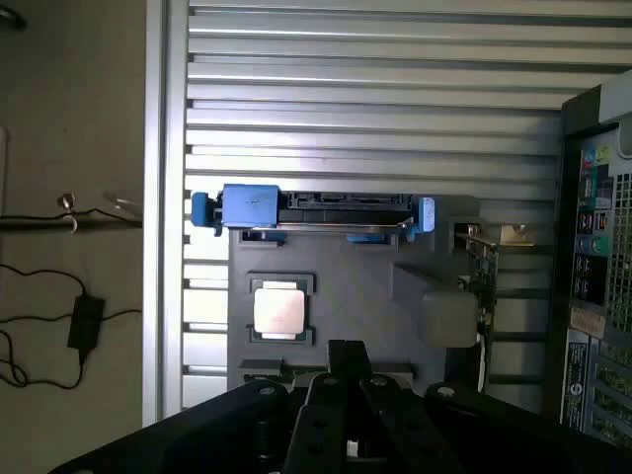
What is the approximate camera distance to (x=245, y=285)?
330 mm

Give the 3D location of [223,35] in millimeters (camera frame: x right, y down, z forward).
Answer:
(-81, -184, 343)

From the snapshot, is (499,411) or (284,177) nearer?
(499,411)

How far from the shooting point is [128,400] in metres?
1.233

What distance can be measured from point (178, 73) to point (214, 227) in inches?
8.45

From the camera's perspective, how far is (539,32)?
335mm

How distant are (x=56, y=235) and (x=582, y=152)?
137.2 centimetres

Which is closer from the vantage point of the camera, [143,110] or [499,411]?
[499,411]

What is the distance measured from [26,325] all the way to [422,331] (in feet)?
4.741

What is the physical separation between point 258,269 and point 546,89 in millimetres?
298

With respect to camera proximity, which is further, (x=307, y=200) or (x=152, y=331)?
(x=152, y=331)

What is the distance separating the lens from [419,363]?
33.8cm

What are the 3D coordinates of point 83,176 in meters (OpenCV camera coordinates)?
(-0.739, -0.209, 1.228)

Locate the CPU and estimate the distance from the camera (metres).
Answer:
[282,310], 0.327 metres

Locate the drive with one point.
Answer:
[317, 209]

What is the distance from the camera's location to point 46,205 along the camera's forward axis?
123.4 cm

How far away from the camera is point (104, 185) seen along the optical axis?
1.224m

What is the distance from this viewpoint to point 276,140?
344 millimetres

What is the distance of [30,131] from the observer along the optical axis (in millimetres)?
1237
